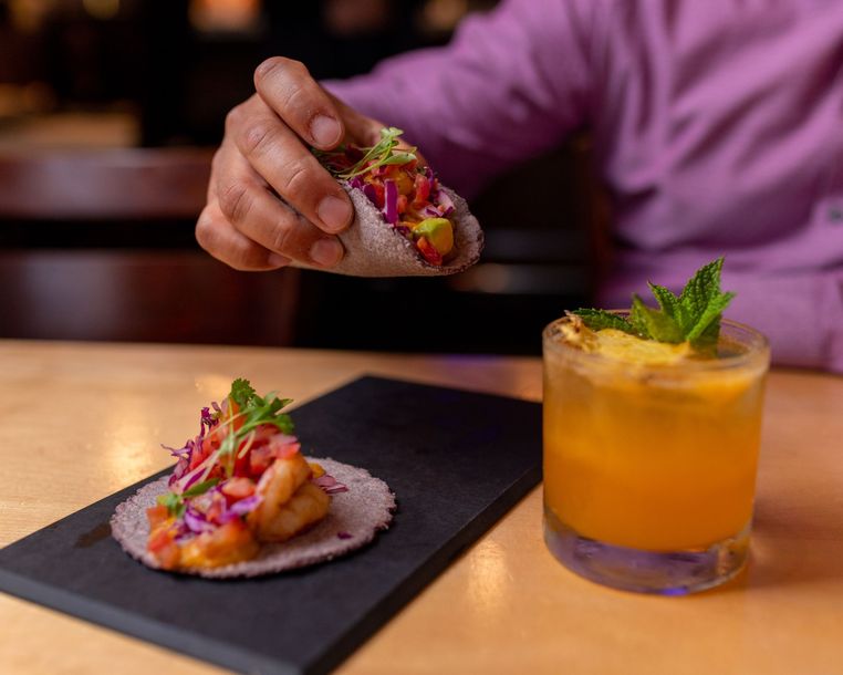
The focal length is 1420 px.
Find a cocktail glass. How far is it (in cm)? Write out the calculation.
Pixel: (652, 463)
Edge pixels: (632, 589), (725, 321)
Size in the image = sqrt((725 - 632)^2 + (589 - 321)^2) = 284 px
Physical size: about 10.5 cm
Depth = focal length * physical size / size in the image = 1420 * 10.5 / 284 = 52.5 cm
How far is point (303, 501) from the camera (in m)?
0.545
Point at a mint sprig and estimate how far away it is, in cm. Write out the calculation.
Pixel: (673, 312)
Edge pixels: (590, 328), (734, 297)
Size in the image = sqrt((734 - 590)^2 + (328 - 297)^2) = 147 px
Physical size: about 5.7 cm
Depth = focal length * physical size / size in the image = 1420 * 5.7 / 147 = 55.1 cm
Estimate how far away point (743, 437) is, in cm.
52.6
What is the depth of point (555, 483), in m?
0.552
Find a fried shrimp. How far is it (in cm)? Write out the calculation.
Pixel: (287, 500)
Edge pixels: (266, 540), (306, 461)
Size in the image = sqrt((306 - 266)^2 + (540 - 461)^2) = 89 px
Physical size: about 3.4 cm
Depth = focal length * physical size / size in the image = 1420 * 3.4 / 89 = 54.2 cm
